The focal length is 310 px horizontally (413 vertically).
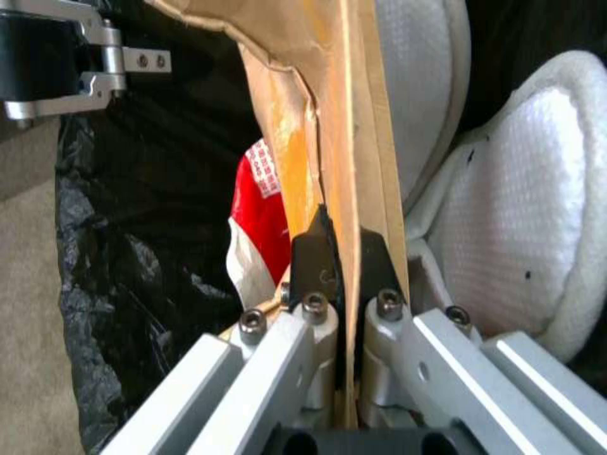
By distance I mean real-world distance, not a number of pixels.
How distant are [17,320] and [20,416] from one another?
0.396 ft

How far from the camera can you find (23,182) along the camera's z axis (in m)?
0.603

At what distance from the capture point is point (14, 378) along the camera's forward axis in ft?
1.638

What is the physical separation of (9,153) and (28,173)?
57mm

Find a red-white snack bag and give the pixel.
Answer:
(255, 215)

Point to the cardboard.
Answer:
(354,95)

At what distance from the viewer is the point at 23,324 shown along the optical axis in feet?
1.717

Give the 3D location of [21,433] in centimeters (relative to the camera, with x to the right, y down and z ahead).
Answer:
(-44.2, 24.7, 47.7)

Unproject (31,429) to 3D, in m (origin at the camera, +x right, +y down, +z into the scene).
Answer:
(-0.427, 0.243, 0.477)

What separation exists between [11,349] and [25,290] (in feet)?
0.249

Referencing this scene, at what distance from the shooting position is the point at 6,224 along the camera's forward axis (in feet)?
1.901

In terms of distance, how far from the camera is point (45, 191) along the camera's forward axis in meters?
0.597

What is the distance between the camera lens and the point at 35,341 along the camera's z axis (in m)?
0.515

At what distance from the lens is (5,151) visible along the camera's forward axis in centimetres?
61.9

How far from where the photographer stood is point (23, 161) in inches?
24.21
